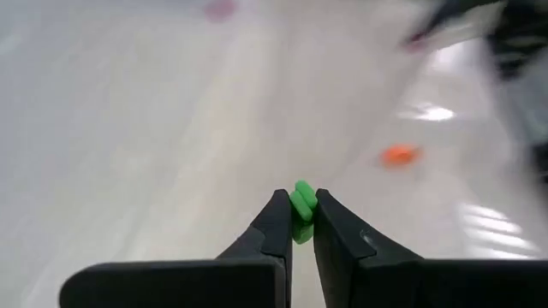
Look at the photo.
The nearer to the camera, of the spot at pixel (5,162) and the spot at pixel (292,74), is the spot at pixel (5,162).
The distance from the spot at pixel (292,74) to the spot at pixel (35,211) is 12.1 inches.
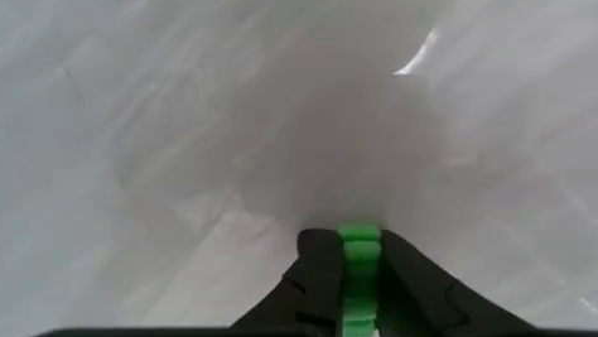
The nearer to the camera, of the spot at pixel (8,8) and the spot at pixel (310,307), is the spot at pixel (310,307).
The distance from the spot at pixel (328,68) to the spot at pixel (8,8) is 2.8 inches.
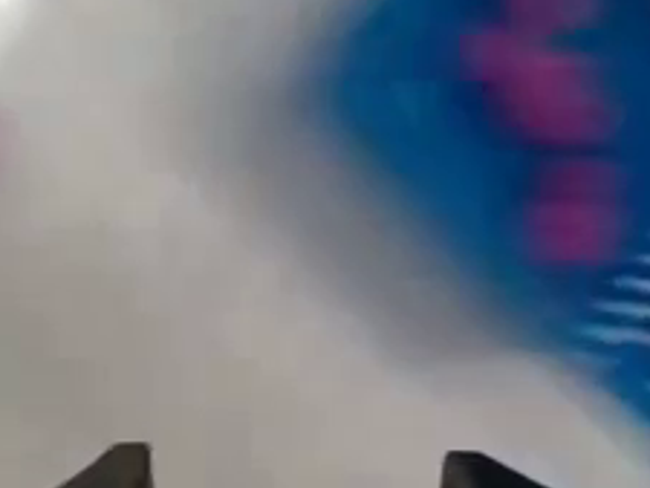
The nearer to the camera, of the spot at pixel (102,24) and the spot at pixel (486,336), is the spot at pixel (102,24).
The distance from the spot at pixel (41,321) to the spot at pixel (128,131) is 1.7 inches.
